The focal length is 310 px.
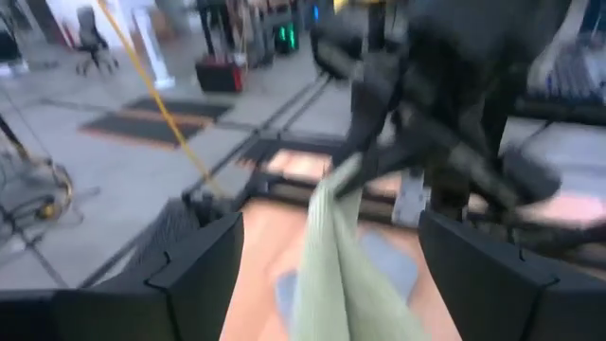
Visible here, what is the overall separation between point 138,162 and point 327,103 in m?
1.897

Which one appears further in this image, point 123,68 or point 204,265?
point 123,68

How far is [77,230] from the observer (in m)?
1.942

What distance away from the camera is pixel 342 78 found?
0.769 ft

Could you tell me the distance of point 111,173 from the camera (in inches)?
97.54

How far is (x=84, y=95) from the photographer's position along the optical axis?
13.754 ft

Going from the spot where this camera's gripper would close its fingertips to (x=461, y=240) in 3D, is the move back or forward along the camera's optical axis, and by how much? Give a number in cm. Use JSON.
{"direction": "back", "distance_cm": 2.6}

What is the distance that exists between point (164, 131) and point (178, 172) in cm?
89.1

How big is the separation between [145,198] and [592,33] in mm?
2470

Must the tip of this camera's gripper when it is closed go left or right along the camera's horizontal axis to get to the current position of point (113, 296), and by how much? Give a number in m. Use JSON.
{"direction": "left", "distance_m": 0.039}

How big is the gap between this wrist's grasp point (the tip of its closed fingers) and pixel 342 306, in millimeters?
59

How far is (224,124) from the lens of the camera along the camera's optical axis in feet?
10.016

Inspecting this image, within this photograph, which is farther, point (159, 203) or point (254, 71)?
point (254, 71)

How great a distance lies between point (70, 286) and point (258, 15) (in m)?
3.877

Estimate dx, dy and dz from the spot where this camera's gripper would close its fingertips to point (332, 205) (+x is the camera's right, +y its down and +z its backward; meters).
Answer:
(0.006, -0.001, -0.070)

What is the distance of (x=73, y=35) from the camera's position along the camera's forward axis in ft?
14.914

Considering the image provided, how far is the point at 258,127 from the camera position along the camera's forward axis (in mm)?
2922

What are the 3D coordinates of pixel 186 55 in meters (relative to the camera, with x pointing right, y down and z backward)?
(-1.712, -1.694, -4.374)

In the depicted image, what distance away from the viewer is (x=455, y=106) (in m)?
0.183

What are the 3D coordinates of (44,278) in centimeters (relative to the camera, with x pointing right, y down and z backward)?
(-139.7, 56.5, -162.7)

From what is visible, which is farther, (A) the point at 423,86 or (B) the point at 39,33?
(B) the point at 39,33

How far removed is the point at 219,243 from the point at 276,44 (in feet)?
16.292

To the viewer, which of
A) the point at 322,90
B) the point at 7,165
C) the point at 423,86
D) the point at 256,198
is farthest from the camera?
the point at 322,90

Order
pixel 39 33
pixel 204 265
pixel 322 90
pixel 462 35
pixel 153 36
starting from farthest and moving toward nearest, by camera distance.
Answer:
pixel 39 33, pixel 153 36, pixel 322 90, pixel 462 35, pixel 204 265

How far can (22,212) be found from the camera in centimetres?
212.3

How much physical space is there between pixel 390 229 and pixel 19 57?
19.605ft

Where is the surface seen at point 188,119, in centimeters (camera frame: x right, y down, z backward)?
(-123.0, -56.7, -322.9)
